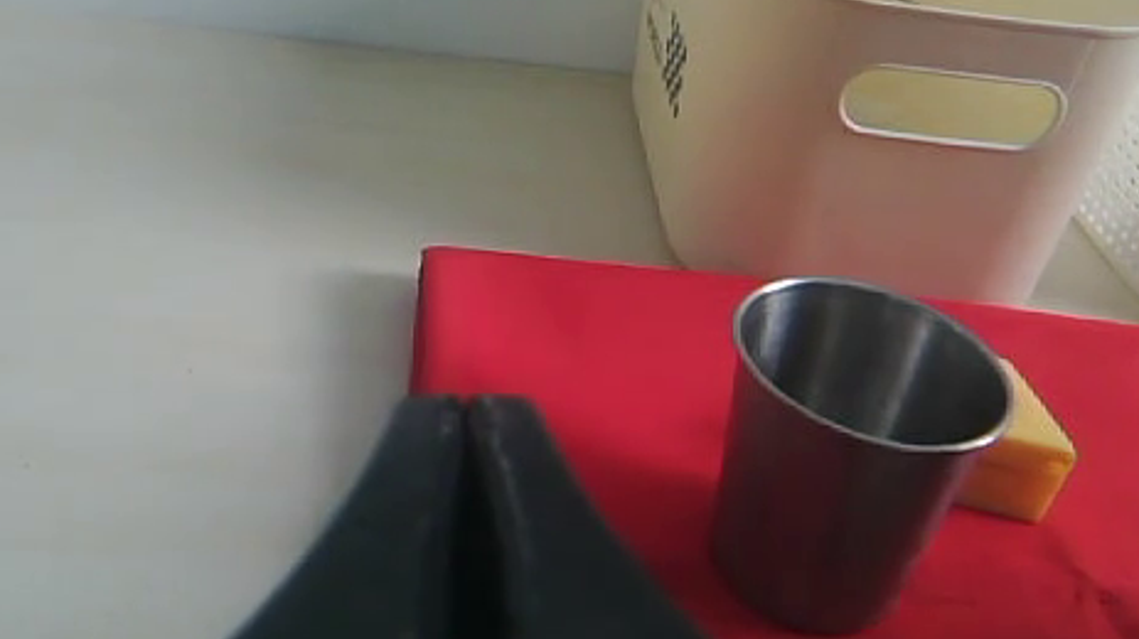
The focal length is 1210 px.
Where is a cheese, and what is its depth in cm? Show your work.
Location: (1022, 455)
Edges: (1005, 516), (1040, 398)
Size in pixels = sqrt((1040 - 1005)^2 + (516 - 398)^2) = 123 px
Real size: about 4.0 cm
Distance = focal length * real size / size in pixels = 1210 * 4.0 / 123 = 39.3 cm
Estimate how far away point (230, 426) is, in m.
0.418
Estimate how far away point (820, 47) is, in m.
0.447
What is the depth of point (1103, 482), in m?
0.416
